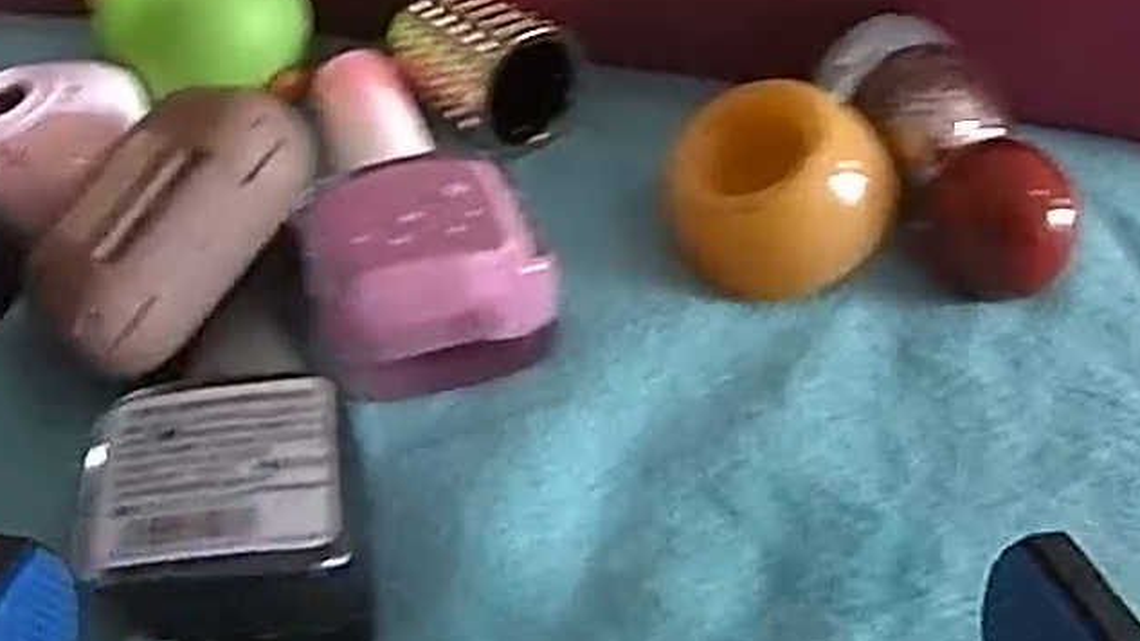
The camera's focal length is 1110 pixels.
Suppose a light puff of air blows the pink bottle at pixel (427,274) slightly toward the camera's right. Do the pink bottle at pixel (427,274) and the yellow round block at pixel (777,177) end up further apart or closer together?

closer together

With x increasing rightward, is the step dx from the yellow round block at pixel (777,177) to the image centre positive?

no

